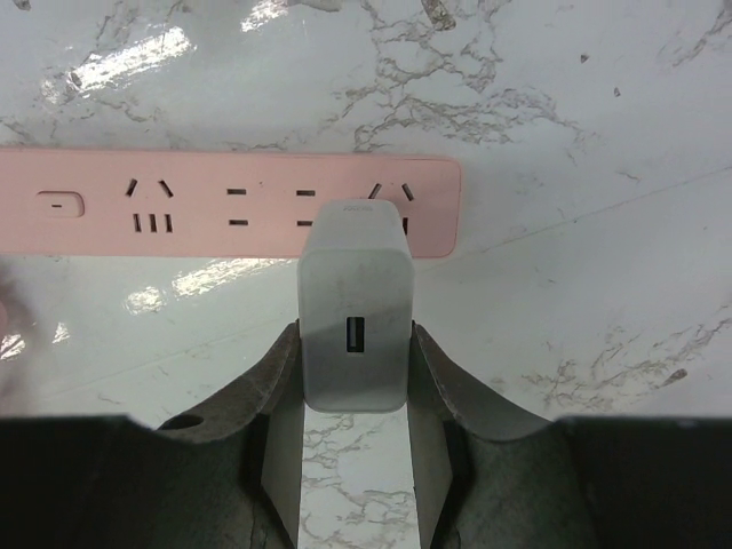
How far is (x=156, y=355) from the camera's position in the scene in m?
0.234

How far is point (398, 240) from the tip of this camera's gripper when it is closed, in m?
0.041

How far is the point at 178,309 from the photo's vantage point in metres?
0.226

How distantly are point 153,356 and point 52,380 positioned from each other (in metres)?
0.057

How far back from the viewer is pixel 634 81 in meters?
0.201

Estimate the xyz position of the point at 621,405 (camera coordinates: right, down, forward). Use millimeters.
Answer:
(151, 76, 260)

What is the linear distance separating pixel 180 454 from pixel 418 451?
0.085 m

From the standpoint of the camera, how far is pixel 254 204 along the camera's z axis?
18.3 cm

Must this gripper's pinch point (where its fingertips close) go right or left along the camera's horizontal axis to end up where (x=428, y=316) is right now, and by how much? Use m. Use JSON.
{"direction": "right", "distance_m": 0.036}

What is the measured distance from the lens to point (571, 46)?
0.195 m

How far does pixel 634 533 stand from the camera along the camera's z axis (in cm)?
3.1

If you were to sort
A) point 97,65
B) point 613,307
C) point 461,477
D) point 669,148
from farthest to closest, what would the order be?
point 613,307 → point 669,148 → point 97,65 → point 461,477

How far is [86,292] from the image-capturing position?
0.220 metres

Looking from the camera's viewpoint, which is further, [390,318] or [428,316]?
[428,316]

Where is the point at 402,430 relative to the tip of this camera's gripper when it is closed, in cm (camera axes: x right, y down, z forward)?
(2.4, 6.9, 10.9)

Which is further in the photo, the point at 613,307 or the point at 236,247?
the point at 613,307

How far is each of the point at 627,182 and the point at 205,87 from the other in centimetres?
20.2

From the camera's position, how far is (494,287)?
23.1cm

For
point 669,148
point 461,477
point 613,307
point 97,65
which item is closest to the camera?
point 461,477

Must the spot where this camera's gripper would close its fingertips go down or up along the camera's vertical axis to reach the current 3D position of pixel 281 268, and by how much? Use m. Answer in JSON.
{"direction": "up", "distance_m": 0.024}

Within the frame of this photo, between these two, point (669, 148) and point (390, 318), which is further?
point (669, 148)

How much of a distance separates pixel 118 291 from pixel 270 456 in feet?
0.580

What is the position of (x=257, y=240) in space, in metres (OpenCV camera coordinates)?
(-0.044, -0.015, 0.188)

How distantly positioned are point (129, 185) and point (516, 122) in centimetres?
16.9

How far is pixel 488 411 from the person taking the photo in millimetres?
81

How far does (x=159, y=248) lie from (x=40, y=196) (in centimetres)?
4.9

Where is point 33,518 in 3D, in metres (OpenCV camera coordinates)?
(-0.022, 0.017, 0.030)
